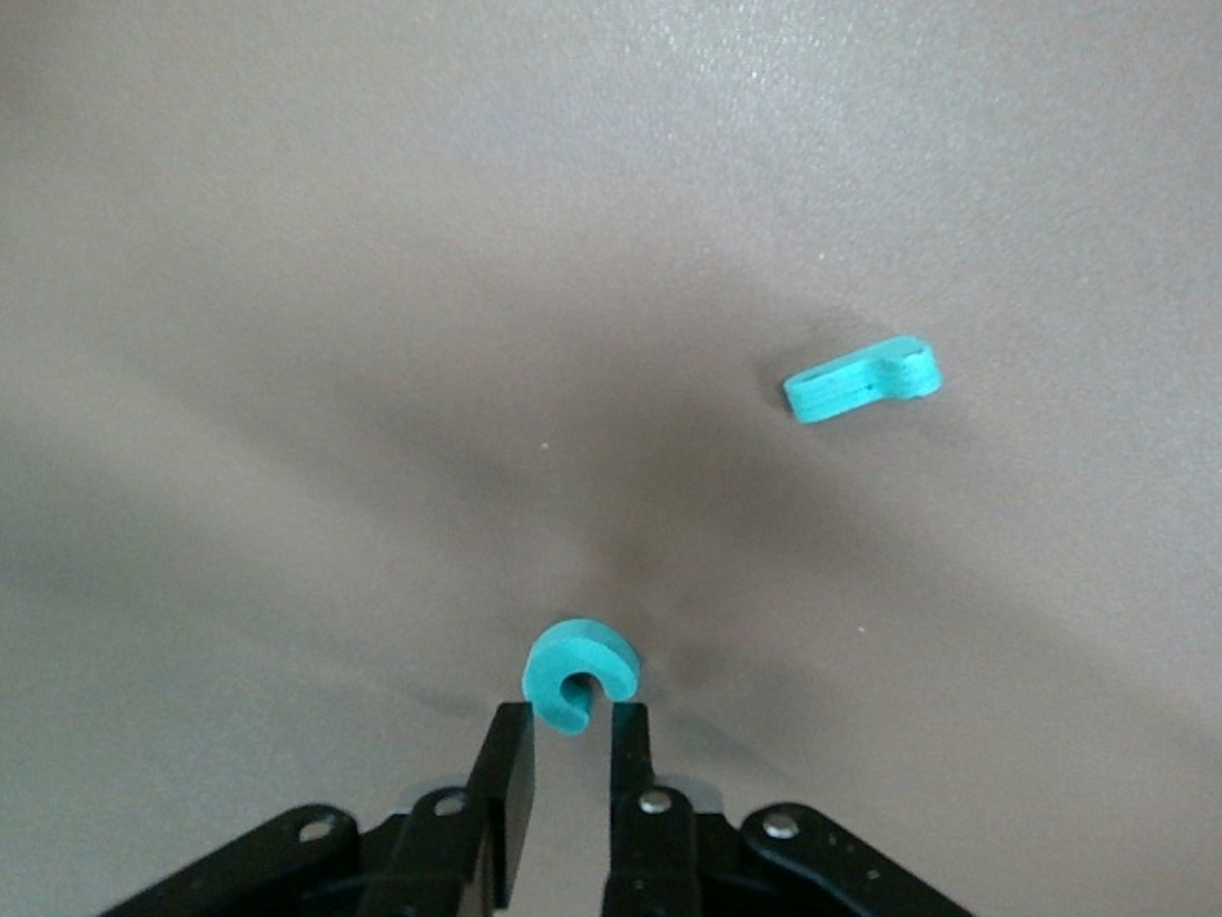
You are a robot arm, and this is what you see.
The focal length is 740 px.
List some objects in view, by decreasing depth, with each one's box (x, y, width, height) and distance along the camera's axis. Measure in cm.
- turquoise curved plastic hook: [521, 619, 119, 117], 15.8 cm
- turquoise plastic clip: [783, 336, 158, 88], 12.8 cm

